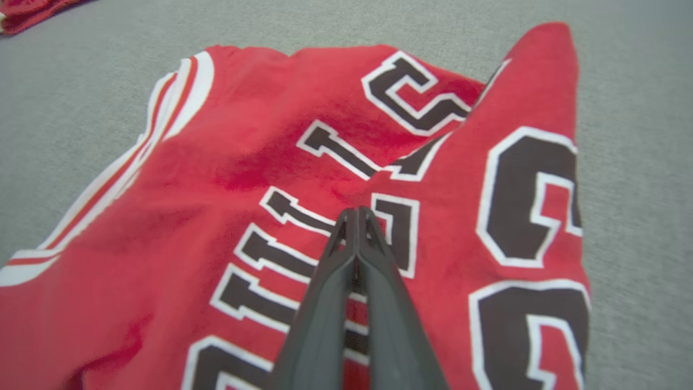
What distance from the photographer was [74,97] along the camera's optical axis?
7.67 inches

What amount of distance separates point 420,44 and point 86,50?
0.967 feet

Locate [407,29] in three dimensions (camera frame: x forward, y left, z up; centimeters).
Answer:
(20.8, -4.9, 13.0)

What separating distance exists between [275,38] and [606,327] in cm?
26.1

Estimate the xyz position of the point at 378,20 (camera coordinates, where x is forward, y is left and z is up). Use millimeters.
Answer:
(217, -27, 143)

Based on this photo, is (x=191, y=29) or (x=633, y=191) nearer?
(x=633, y=191)

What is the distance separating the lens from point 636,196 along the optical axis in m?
0.124

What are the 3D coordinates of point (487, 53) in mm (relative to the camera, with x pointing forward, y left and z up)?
(188, -101, 101)

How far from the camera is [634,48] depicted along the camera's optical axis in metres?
0.192

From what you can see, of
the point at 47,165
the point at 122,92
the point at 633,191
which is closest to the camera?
the point at 633,191

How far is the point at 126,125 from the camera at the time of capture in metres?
0.172

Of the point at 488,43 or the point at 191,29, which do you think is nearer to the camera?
the point at 488,43

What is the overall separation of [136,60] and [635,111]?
1.168ft

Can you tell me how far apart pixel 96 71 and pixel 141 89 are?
6.4cm

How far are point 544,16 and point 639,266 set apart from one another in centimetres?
21.5

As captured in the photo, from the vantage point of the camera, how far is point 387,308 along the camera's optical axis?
0.064 m

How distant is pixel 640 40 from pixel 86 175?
1.345ft

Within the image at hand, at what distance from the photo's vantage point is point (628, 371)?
9.2 centimetres

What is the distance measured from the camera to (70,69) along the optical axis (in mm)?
217

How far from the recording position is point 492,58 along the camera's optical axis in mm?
184

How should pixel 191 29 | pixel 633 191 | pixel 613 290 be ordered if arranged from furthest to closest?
pixel 191 29, pixel 633 191, pixel 613 290

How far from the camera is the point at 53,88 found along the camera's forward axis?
0.675 feet

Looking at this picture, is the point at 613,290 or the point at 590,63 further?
the point at 590,63
